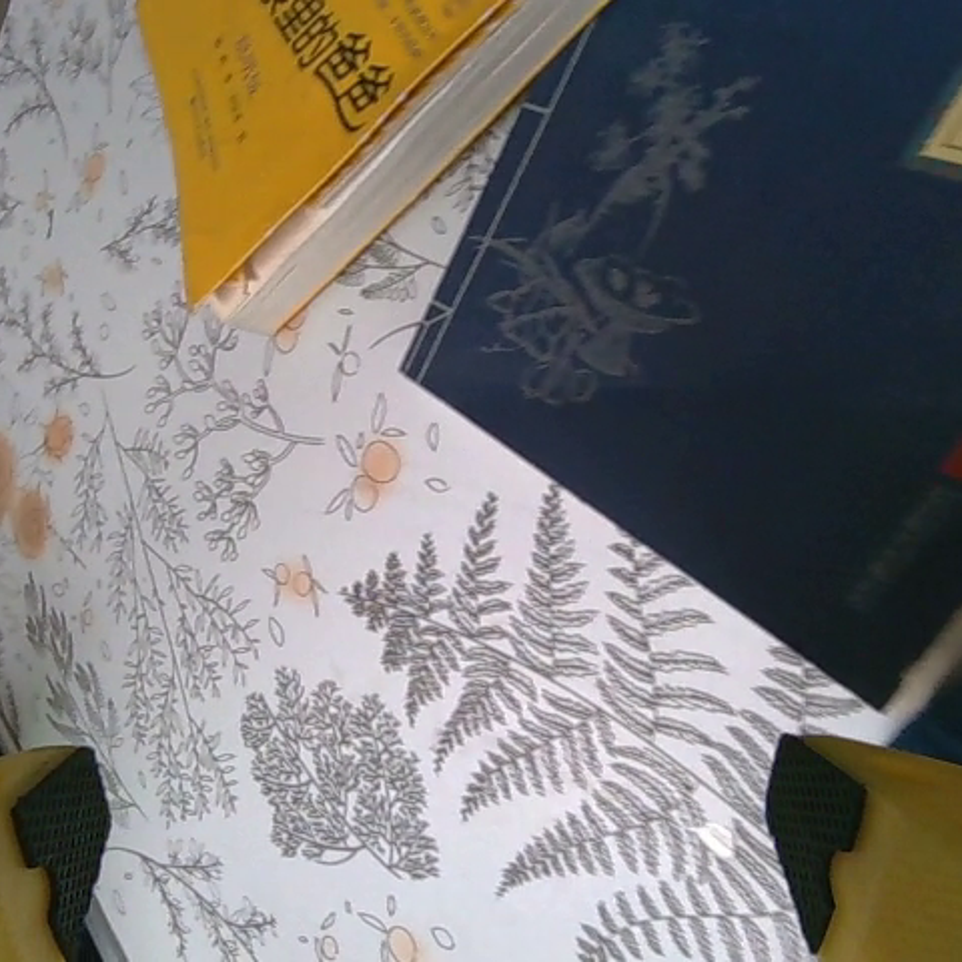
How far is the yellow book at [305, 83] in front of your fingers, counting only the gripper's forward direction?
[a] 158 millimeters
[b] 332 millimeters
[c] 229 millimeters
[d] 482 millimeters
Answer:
[a]
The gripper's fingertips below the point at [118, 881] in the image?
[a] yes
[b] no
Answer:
[b]
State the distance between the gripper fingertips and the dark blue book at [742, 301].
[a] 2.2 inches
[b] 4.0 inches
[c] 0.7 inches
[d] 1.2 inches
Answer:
[b]
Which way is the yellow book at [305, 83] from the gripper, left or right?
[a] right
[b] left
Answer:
[b]
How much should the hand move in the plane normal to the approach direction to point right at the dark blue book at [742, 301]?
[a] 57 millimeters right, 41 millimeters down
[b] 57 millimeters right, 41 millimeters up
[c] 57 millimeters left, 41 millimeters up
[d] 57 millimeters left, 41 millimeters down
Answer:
[b]
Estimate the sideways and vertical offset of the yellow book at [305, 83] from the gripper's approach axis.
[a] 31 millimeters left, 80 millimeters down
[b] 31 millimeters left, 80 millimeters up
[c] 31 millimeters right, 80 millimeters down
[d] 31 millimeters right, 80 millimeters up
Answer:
[b]
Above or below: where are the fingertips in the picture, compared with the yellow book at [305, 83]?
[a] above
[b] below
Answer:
[b]
